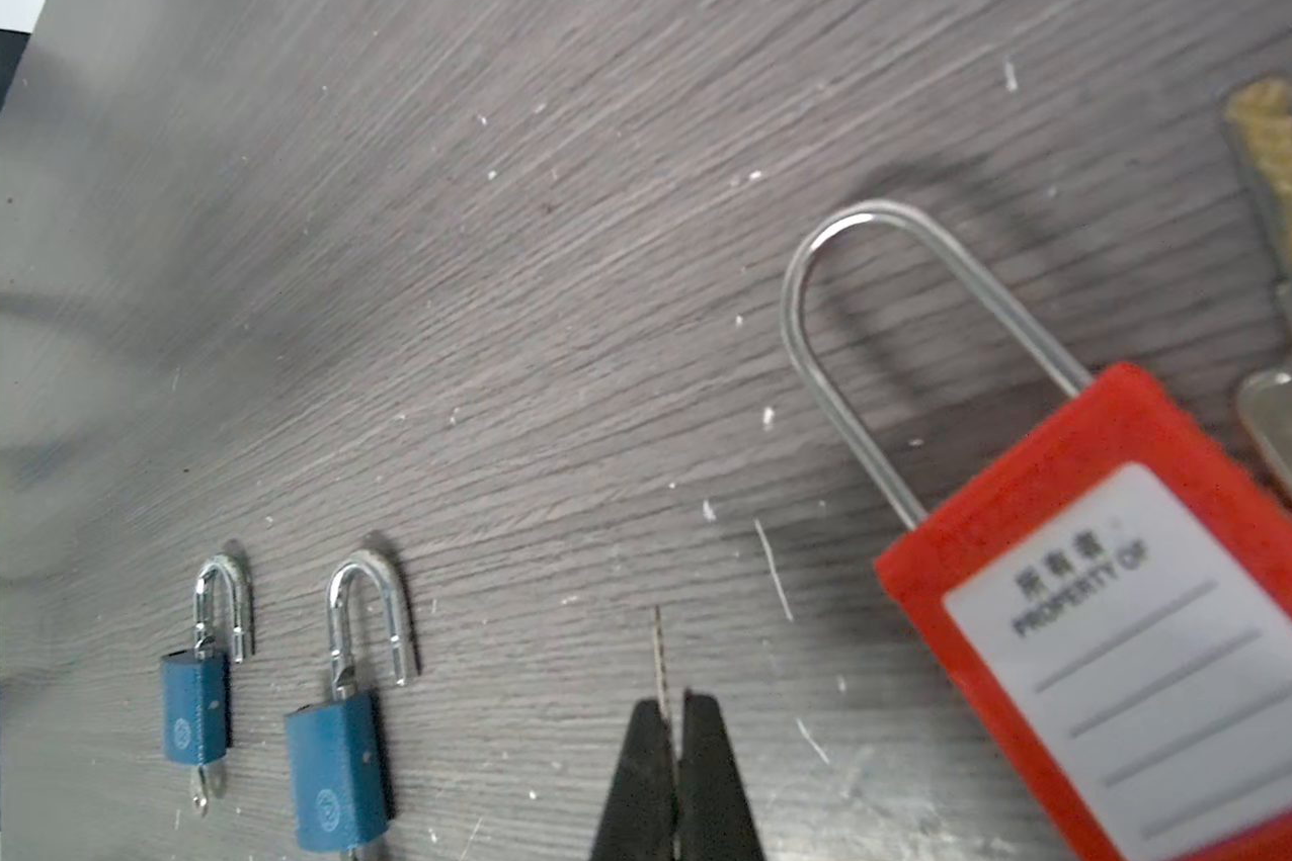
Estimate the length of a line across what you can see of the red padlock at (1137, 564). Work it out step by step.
Physical size: about 3.8 cm
Endpoints: (984, 722), (1236, 464)
Apparent size = sqrt((1236 - 984)^2 + (722 - 464)^2) = 361 px
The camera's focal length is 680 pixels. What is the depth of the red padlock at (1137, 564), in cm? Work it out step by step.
Distance from the camera = focal length * physical size / apparent size = 680 * 3.8 / 361 = 7.2 cm
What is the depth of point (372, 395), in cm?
20.6
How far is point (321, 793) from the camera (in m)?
0.187
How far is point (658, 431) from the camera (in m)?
0.137
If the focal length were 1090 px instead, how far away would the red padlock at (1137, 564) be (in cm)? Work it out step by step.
Distance from the camera = focal length * physical size / apparent size = 1090 * 3.8 / 361 = 11.5 cm
